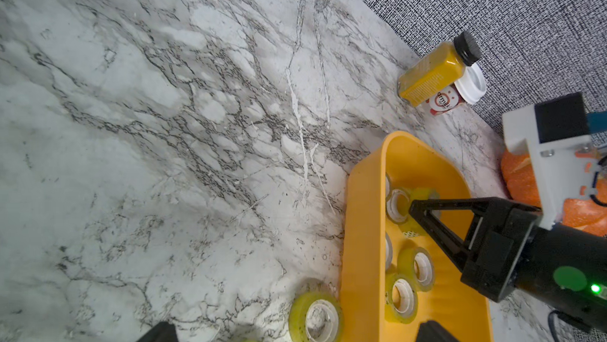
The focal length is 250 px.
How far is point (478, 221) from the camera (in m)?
0.21
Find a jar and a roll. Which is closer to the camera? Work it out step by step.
Jar: pixel (468, 88), depth ~ 37.2 cm
Roll: pixel (315, 314), depth ~ 22.8 cm
Depths: 22.8 < 37.2
Closer to the camera: roll
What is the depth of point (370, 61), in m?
0.39
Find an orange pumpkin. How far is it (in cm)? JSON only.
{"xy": [591, 222], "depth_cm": 42.4}
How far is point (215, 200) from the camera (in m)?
0.21
